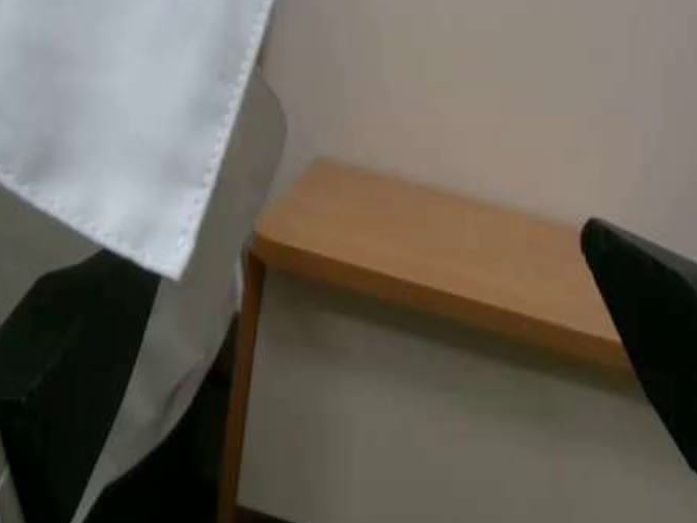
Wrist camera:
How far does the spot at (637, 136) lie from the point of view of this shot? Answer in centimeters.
The camera is 62.6 centimeters from the spot at (637, 136).
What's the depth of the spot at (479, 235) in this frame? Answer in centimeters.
It's about 47.0 centimeters away.
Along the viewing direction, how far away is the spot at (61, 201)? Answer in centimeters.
Roughly 6.8 centimeters from the viewpoint.
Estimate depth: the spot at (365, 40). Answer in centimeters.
About 63.1 centimeters from the camera.
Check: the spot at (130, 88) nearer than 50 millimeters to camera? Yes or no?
no
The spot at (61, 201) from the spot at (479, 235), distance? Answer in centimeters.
The distance is about 43.2 centimeters.
